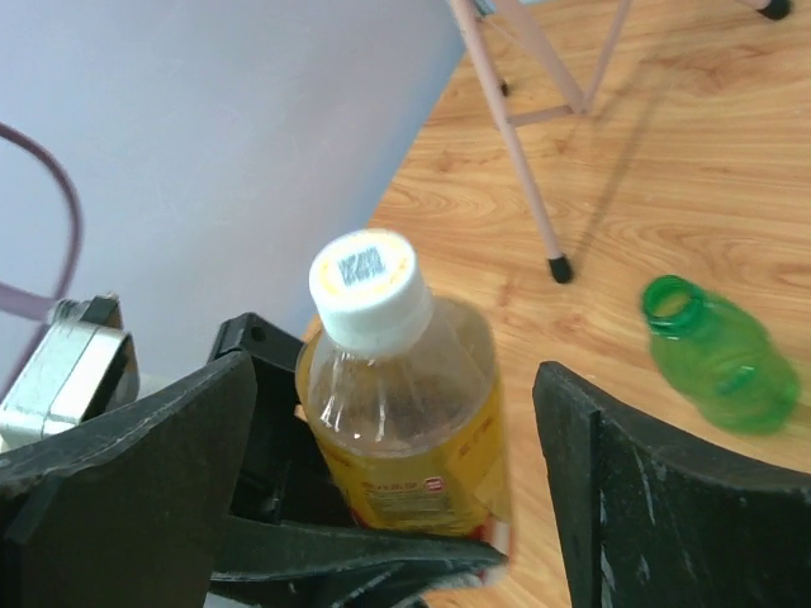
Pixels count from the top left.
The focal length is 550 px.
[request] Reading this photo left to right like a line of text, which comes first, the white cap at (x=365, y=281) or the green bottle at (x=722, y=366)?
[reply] the white cap
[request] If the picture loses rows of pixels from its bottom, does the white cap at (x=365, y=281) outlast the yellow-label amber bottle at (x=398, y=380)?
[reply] yes
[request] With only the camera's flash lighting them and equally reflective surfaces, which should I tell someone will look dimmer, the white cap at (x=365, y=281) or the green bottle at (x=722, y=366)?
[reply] the green bottle
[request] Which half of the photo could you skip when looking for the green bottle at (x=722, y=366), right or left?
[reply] left
